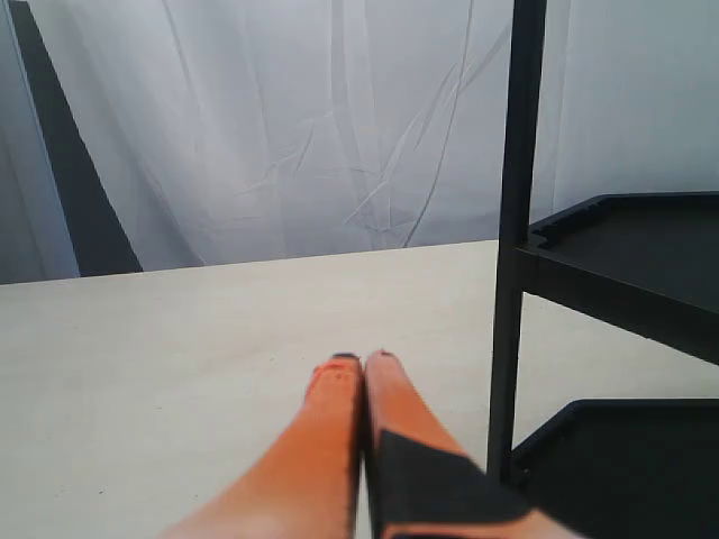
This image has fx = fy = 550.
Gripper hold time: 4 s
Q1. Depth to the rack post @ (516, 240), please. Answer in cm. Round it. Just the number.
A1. 28

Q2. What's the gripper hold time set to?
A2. 4 s

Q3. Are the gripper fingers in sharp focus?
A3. No, they look blurry, especially toward the bottom of the frame.

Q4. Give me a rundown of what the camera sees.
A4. A pale, mostly empty tabletop fills the middle of the view, with a wrinkled whitish sheet hanging behind it. A black rack with two visible shelves stands on the right. Orange and black gripper fingers reach in from the bottom.

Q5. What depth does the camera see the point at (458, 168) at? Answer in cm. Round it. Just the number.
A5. 74

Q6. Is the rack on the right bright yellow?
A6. No, it's black.

